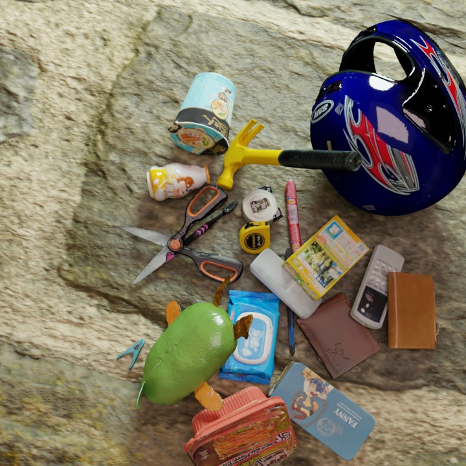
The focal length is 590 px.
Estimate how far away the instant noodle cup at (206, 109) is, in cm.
105.5
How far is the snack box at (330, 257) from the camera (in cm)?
103.8
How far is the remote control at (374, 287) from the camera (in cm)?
104.1
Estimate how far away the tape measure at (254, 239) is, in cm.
104.5
